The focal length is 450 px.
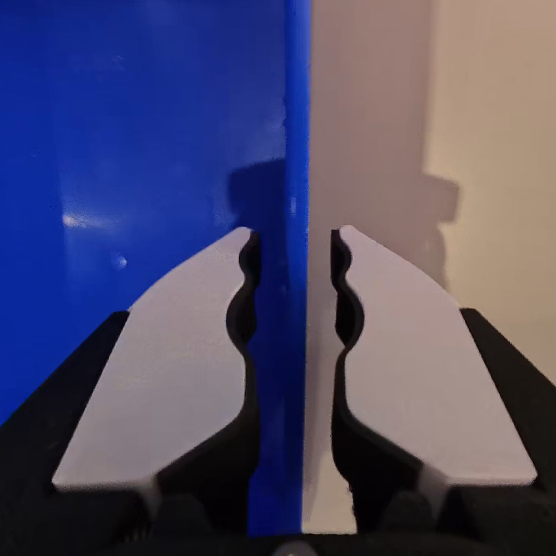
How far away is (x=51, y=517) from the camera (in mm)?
62

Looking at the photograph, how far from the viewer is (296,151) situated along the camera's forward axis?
0.102 m

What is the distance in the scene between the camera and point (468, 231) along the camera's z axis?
0.627 feet

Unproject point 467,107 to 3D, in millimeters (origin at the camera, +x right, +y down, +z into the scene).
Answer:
(78, -70, 176)

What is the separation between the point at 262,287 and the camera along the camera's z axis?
0.708ft

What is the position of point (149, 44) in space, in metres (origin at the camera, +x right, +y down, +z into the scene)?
(-0.054, -0.100, 0.190)

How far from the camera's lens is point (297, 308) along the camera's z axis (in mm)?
116

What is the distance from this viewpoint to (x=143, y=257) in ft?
0.733

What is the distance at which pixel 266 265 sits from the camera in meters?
0.212

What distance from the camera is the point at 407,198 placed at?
192mm

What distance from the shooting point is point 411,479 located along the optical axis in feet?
0.216
